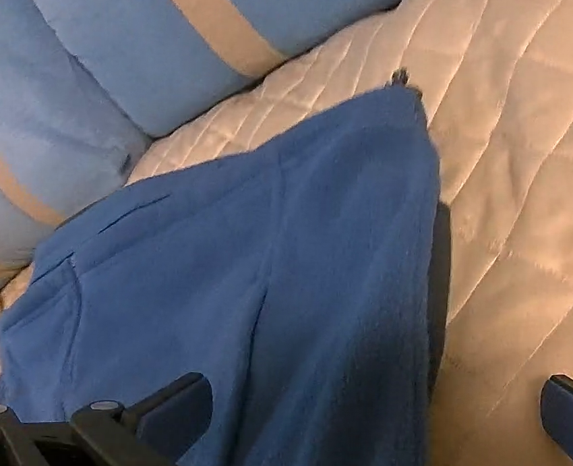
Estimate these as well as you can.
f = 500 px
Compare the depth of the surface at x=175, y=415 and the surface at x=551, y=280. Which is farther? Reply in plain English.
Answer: In this photo, of the surface at x=175, y=415 and the surface at x=551, y=280, the more distant one is the surface at x=551, y=280.
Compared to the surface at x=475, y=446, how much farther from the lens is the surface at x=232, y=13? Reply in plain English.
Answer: The distance from the camera to the surface at x=232, y=13 exceeds that to the surface at x=475, y=446 by 9.3 inches.
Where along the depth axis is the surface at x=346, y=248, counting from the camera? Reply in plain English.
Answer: Seen from the camera, the surface at x=346, y=248 lies at a depth of 8.4 inches.
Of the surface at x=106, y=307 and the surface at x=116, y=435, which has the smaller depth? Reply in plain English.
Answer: Between the surface at x=106, y=307 and the surface at x=116, y=435, the one closer to the camera is the surface at x=116, y=435.
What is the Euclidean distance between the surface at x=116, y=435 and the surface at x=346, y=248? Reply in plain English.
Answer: The Euclidean distance from the surface at x=116, y=435 to the surface at x=346, y=248 measures 5.7 inches.
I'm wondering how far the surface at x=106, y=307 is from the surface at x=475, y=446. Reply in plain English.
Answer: The distance separating the surface at x=475, y=446 and the surface at x=106, y=307 is roughly 10.1 inches.
